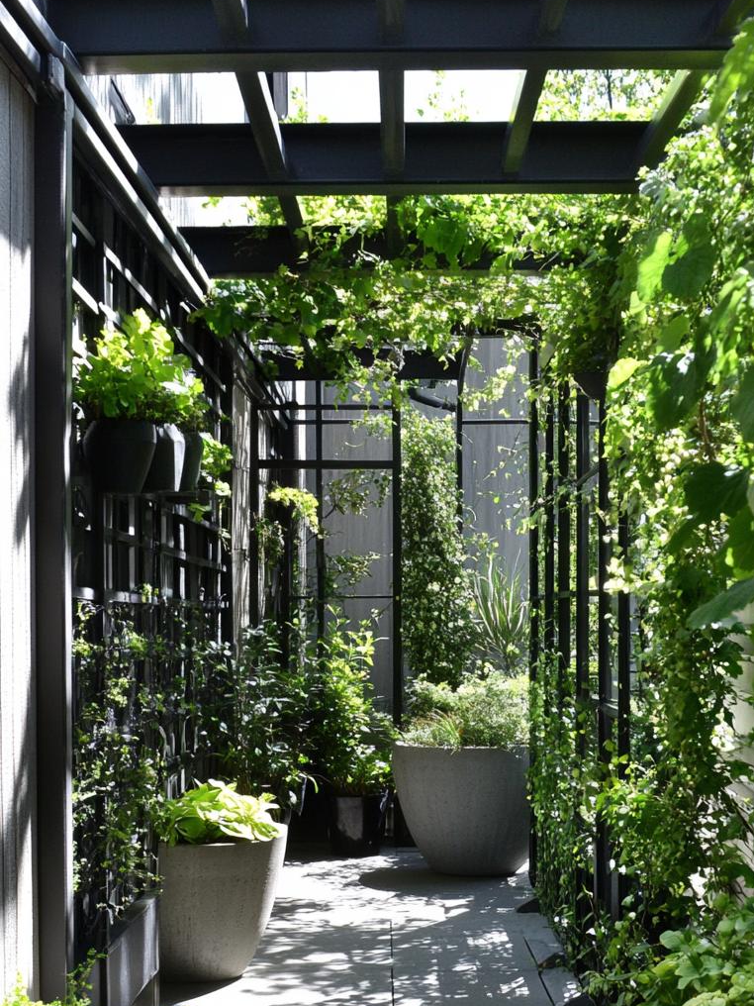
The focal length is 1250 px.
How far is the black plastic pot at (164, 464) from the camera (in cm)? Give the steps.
Edges: (175, 426), (159, 495)
Real span ≈ 20.0 cm
Span in pixels = √((175 - 159)² + (495 - 426)²) = 71 px
Depth = focal length · real span / span in pixels = 1250 · 20.0 / 71 = 352.1 cm
